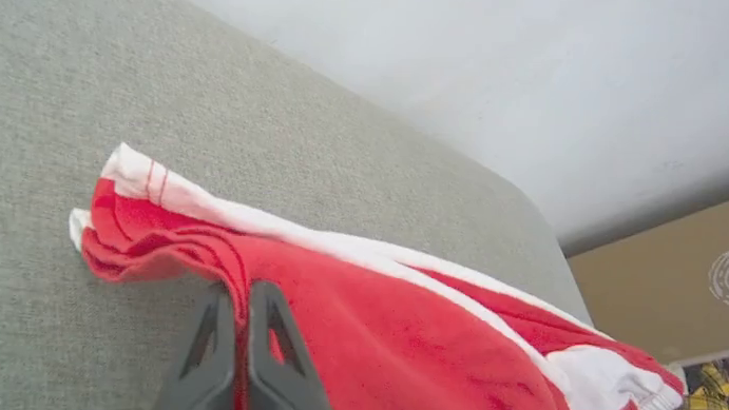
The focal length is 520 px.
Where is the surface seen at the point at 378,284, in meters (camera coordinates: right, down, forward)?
(0.004, 0.027, 0.182)

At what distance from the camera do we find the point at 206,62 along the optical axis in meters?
0.295

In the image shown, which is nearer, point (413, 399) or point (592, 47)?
point (413, 399)

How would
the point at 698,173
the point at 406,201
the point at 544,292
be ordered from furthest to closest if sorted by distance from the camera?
the point at 698,173, the point at 544,292, the point at 406,201

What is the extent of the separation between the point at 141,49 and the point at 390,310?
0.608 feet

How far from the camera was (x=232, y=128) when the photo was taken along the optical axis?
10.93 inches

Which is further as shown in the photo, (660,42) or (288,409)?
(660,42)

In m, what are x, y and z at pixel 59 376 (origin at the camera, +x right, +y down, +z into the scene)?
(-0.094, 0.054, 0.146)

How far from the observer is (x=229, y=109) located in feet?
0.937

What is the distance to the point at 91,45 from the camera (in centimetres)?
22.8

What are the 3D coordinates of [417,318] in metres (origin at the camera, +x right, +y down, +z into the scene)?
(0.018, 0.041, 0.193)

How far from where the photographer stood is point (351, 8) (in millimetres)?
514

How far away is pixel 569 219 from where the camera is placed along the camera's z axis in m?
1.126

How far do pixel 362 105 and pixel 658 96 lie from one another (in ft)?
1.726

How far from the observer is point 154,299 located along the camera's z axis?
185 mm

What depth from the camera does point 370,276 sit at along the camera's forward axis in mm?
180

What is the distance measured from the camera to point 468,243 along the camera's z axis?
0.445 metres

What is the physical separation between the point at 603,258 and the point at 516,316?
0.966 metres

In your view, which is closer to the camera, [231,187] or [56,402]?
[56,402]

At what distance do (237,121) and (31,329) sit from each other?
0.167 metres

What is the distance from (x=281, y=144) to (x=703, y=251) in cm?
99.2

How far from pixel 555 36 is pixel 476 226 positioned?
27.2 cm

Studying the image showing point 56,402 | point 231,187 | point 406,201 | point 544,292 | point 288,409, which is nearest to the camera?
point 288,409
